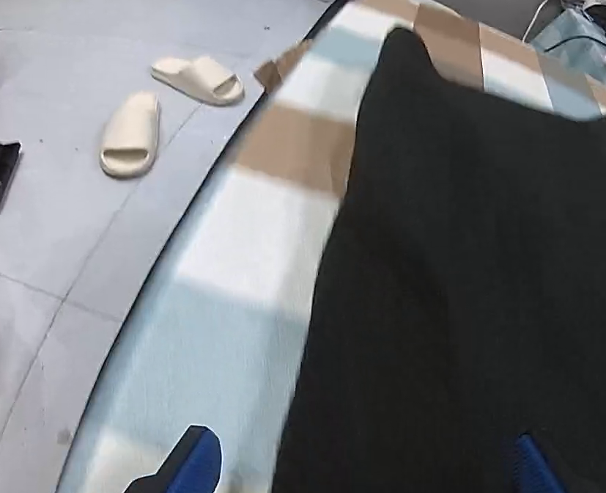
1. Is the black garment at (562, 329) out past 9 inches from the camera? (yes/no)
No
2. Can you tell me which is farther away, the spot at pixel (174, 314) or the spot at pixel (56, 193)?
I think the spot at pixel (56, 193).
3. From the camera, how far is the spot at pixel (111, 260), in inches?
Maybe 27.8 inches.
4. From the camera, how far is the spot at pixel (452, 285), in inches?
6.4 inches.
